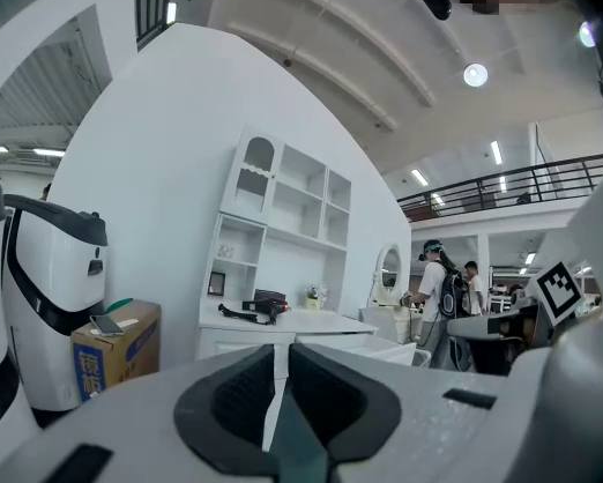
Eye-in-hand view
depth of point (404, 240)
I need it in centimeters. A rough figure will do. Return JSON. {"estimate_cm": 251}
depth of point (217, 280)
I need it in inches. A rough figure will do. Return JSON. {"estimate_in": 41}
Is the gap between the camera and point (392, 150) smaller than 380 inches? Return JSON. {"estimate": true}
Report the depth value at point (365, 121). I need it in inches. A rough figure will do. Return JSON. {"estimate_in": 195}
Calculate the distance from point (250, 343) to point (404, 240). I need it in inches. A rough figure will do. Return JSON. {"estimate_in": 104}
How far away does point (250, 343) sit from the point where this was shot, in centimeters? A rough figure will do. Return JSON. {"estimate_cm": 58}
